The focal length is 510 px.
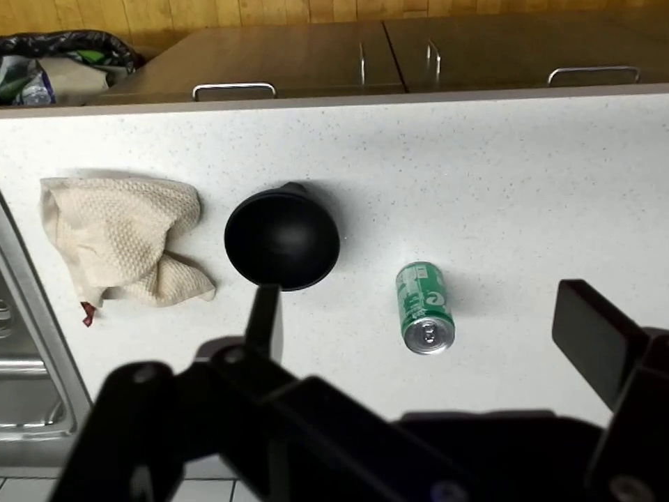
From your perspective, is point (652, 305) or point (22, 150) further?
point (652, 305)

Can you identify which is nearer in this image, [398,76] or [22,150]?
[22,150]

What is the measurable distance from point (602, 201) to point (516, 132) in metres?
0.133

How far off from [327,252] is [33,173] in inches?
13.41

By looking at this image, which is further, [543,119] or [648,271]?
[648,271]

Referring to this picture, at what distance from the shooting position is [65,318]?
0.679 meters

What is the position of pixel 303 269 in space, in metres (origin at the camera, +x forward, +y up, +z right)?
(0.579, -0.021, -0.035)

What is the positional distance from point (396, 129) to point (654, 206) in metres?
0.299

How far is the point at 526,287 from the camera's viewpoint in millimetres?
631

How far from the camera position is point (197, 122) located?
1.723ft

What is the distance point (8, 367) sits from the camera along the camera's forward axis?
2.955 feet

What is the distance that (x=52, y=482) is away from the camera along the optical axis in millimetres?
868

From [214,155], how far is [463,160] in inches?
10.46

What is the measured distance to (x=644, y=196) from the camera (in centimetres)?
56.3

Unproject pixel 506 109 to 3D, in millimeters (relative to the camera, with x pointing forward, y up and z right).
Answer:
(517, 141, 172)

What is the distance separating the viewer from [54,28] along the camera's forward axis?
132.7 centimetres

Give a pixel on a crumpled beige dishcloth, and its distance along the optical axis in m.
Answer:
(122,237), 0.535 m

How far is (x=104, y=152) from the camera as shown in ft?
1.791
